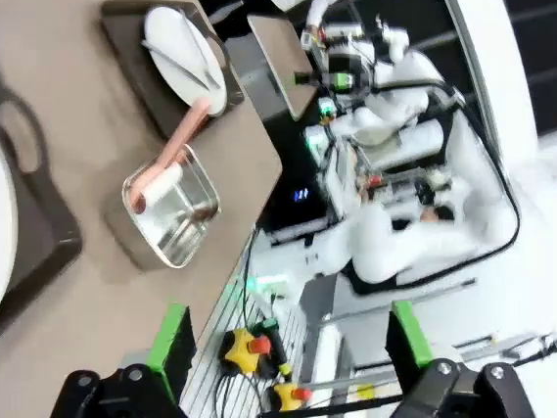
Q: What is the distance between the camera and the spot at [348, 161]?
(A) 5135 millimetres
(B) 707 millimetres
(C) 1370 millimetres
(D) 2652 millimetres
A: (D)
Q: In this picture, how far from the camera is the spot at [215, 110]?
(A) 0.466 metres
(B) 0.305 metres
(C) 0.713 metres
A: (C)
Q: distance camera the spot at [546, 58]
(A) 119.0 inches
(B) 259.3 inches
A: (A)
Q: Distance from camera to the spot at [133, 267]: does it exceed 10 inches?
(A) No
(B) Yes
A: (B)
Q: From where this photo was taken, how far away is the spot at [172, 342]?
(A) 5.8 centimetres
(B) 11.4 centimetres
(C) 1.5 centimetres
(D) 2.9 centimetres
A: (B)
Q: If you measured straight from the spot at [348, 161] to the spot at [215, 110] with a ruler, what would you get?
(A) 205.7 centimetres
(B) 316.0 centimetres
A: (A)
